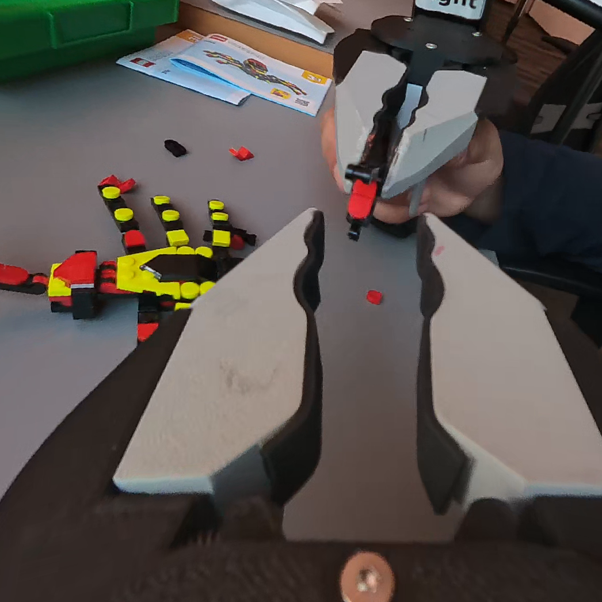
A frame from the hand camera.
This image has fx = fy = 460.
(1) How far off is the scorpion model @ (131, 274) from whoever took this picture in cm? No need to be exact.
Solution: Approx. 21 centimetres.
(2) How far off is pixel (163, 416) from whoever took this picture in cm? No need to be exact.
Solution: Approx. 8 centimetres.
(3) How far off is pixel (17, 339) from whoever took this picture in cm? No need to be exact.
Solution: Approx. 21 centimetres.
(4) How far off is pixel (111, 58) from whoever took this picture in cm? No need to be exact.
Solution: Approx. 40 centimetres.
(5) How far off is pixel (33, 431) from whoever took this picture in cm? No need to be exact.
Solution: Approx. 18 centimetres.
(6) How far off is pixel (182, 114) from whoever took this picture in cm? No need to be exact.
Solution: Approx. 36 centimetres.
(7) I want to know how far pixel (221, 489) is from the camera. In cm, please. No need to be exact.
Solution: Approx. 7 centimetres.
(8) the camera and pixel (93, 137) more than 61 centimetres apart? (yes/no)
Solution: No.
